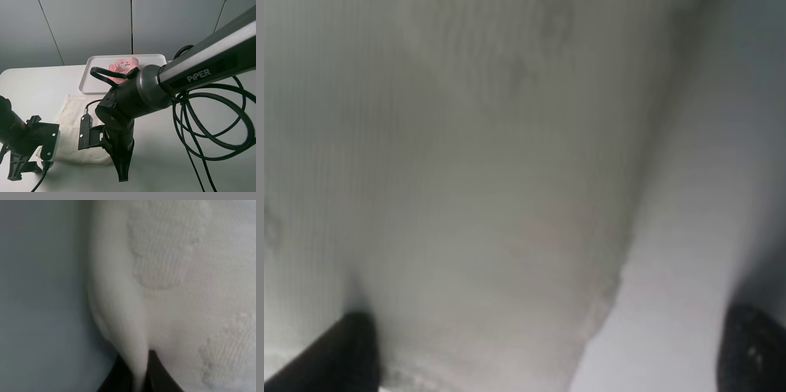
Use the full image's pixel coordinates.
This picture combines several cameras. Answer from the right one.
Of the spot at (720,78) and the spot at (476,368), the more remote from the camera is the spot at (476,368).
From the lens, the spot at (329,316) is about 4.7 inches away.
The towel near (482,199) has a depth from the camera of 4.2 inches.
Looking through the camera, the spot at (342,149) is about 4.1 inches away.
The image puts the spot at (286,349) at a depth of 4.8 inches.
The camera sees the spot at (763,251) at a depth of 4.2 inches.
